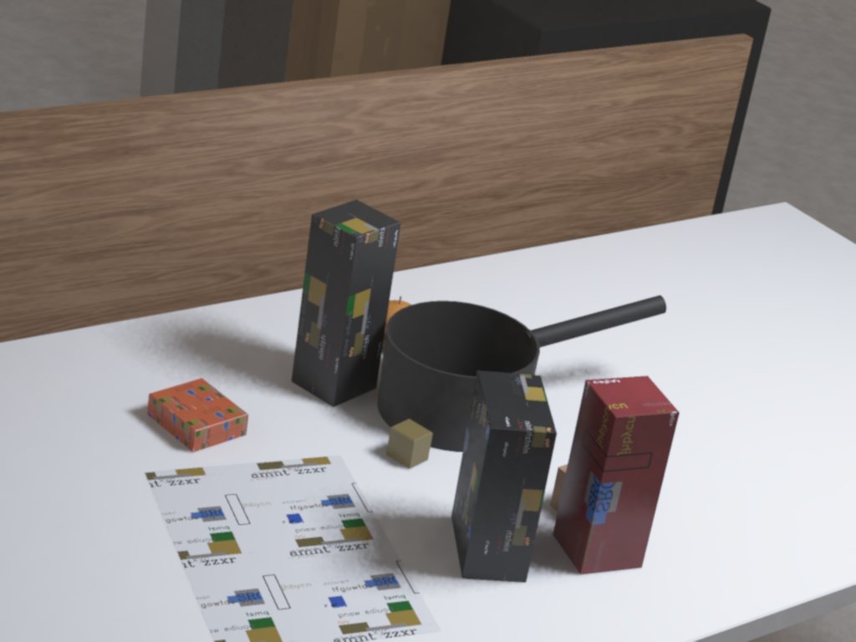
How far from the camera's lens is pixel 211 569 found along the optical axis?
1703 mm

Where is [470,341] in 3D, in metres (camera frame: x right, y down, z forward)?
(0.048, 0.023, 2.066)

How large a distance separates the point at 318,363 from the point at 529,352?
234 mm

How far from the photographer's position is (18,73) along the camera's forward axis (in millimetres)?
5157

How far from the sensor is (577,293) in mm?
2321

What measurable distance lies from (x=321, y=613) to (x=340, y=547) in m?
0.11

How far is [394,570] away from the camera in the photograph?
5.720 ft

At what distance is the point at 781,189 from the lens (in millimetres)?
5208

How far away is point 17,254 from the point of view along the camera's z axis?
215.0 centimetres

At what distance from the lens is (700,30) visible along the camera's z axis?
365.5 centimetres

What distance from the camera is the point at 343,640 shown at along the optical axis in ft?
5.38

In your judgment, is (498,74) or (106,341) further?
(498,74)

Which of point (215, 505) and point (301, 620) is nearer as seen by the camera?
point (301, 620)

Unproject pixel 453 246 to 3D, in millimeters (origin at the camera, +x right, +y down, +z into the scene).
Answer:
(36, -105, 2551)

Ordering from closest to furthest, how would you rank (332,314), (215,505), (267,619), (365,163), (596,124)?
(267,619)
(215,505)
(332,314)
(365,163)
(596,124)

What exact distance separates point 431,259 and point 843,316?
570mm

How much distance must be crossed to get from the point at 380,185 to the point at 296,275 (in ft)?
0.54
